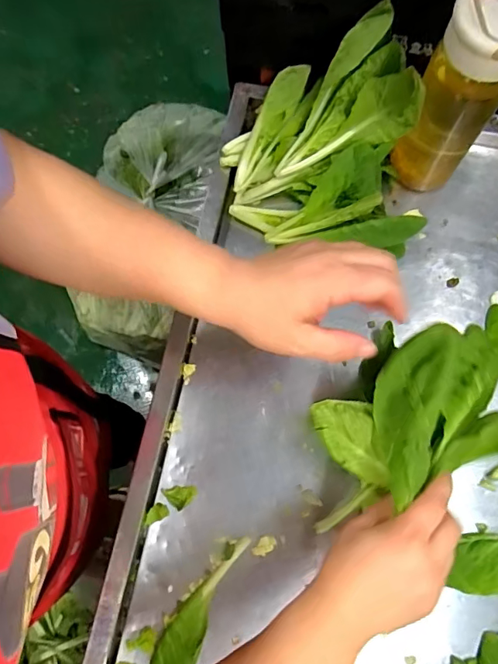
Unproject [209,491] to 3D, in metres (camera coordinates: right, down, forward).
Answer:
(-0.039, 0.159, 0.468)

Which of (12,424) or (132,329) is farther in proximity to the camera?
(132,329)

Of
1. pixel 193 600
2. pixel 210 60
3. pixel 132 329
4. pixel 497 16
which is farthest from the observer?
pixel 210 60

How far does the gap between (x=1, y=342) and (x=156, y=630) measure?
334mm

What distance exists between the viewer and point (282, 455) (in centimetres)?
47.3

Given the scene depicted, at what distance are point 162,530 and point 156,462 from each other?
0.215 ft

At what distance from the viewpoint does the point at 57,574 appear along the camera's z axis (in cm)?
44.7

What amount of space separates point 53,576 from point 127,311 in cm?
76.0

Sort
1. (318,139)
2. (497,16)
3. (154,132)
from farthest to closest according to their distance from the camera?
(154,132) → (318,139) → (497,16)

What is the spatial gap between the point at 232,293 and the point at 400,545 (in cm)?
21.0

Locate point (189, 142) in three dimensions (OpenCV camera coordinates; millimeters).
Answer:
(-147, -471, 1189)

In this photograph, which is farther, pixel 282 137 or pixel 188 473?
pixel 282 137

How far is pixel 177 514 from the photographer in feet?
1.500

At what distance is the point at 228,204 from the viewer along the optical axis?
0.531m

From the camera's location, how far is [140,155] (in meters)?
1.204

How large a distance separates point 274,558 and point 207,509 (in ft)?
0.312

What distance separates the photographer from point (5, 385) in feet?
0.774

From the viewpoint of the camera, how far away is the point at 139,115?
4.116 feet

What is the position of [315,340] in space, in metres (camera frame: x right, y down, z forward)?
(0.045, 0.006, 0.315)

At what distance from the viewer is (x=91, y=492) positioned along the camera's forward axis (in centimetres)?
52.2

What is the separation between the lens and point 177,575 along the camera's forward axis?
44.5cm

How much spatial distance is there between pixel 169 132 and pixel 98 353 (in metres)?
0.620

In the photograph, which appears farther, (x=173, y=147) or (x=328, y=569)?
(x=173, y=147)
